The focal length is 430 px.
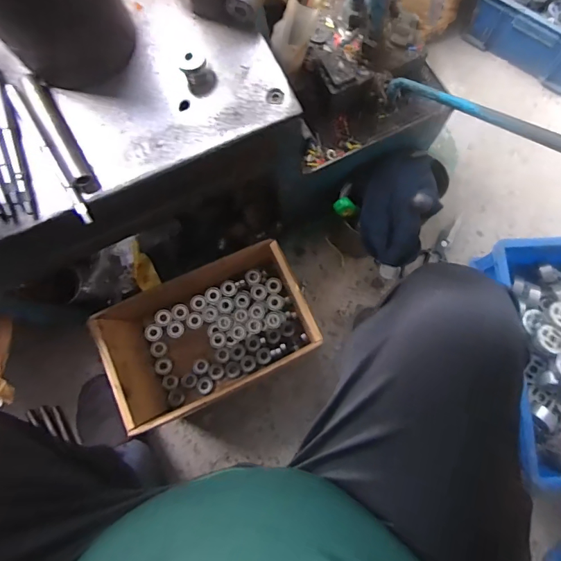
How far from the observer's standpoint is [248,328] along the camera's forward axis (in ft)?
2.755

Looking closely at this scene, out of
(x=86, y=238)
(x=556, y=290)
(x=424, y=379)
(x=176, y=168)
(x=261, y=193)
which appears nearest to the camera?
(x=424, y=379)

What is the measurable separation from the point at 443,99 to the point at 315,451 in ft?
1.301

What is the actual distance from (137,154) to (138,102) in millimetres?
70

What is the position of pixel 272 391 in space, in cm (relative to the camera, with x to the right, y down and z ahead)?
(-1.2, 20.9, 85.5)

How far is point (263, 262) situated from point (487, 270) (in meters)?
0.426

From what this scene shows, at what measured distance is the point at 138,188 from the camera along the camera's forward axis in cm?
48.9

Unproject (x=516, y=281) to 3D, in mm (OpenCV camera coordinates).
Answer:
(466, 1, 815)

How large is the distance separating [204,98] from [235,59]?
62 millimetres

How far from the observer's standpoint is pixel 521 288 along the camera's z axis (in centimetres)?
80.7

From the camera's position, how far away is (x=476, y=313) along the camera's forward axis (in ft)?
1.180

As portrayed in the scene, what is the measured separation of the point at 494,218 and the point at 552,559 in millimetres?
635

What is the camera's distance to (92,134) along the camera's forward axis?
0.481 metres

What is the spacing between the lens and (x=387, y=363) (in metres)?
0.384

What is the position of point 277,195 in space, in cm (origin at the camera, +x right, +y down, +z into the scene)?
(-0.2, -13.9, 68.7)

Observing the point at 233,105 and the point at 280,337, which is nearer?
the point at 233,105

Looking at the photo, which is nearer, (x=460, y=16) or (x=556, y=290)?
(x=556, y=290)

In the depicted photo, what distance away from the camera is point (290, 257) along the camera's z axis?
89.5 centimetres

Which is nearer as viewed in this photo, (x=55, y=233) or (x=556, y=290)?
(x=55, y=233)

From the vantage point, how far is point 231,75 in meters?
0.493

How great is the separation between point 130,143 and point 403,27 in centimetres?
41.8

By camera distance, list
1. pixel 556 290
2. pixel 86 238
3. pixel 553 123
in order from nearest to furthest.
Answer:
pixel 86 238 → pixel 556 290 → pixel 553 123

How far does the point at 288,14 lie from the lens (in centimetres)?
51.3
